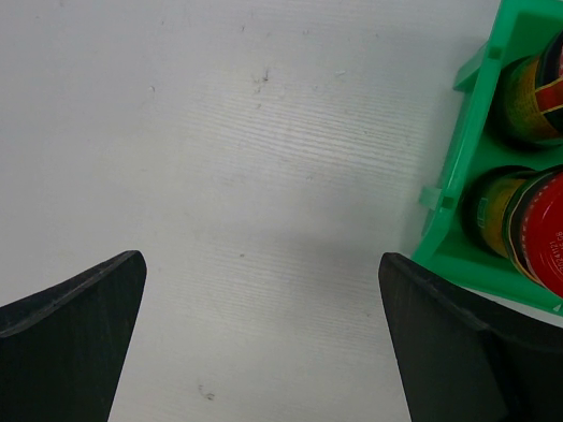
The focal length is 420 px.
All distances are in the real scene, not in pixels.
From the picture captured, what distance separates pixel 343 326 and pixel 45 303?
11.01 inches

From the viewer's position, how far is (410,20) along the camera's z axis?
31.7cm

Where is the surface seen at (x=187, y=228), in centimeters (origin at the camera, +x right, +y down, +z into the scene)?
(-8.0, 1.5, 35.7)

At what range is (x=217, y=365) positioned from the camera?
36.3 cm

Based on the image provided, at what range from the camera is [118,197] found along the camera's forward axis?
365 mm

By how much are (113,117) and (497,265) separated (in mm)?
324

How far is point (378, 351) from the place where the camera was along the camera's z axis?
1.117 feet

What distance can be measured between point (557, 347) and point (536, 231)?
143mm

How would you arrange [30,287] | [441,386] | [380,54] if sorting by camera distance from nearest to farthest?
[441,386]
[380,54]
[30,287]

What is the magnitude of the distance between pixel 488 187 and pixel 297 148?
143 millimetres

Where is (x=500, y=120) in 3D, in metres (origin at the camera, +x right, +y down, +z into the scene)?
(0.146, -0.060, 0.281)

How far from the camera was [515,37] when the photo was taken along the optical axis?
248 millimetres

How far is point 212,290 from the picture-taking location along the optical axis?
0.36 metres

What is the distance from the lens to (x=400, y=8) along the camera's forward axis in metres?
0.32

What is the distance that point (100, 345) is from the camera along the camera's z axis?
0.372ft

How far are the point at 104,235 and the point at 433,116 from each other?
293 millimetres

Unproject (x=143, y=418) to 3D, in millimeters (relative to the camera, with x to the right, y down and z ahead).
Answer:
(-126, 190, 379)

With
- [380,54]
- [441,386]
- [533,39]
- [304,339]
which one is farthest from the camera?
[304,339]

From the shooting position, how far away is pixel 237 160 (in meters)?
0.35

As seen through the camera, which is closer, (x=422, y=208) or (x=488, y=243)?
(x=488, y=243)

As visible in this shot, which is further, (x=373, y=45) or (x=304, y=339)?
(x=304, y=339)

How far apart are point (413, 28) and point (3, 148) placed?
36.9 cm

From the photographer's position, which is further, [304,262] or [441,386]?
[304,262]
